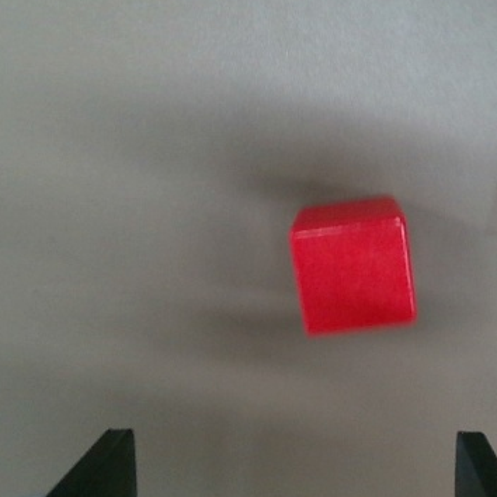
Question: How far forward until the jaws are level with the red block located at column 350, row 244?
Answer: Looks like 6.6 centimeters.

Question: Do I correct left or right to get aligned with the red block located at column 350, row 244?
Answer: Right, no doubt.

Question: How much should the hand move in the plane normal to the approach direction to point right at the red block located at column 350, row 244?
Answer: The gripper should go 1.8 centimeters right and 5.4 centimeters up.

